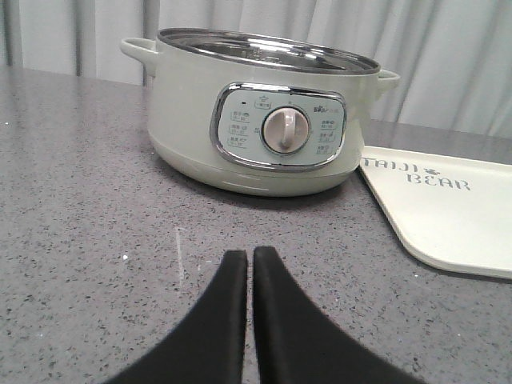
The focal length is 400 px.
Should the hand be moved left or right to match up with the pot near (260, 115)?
Right
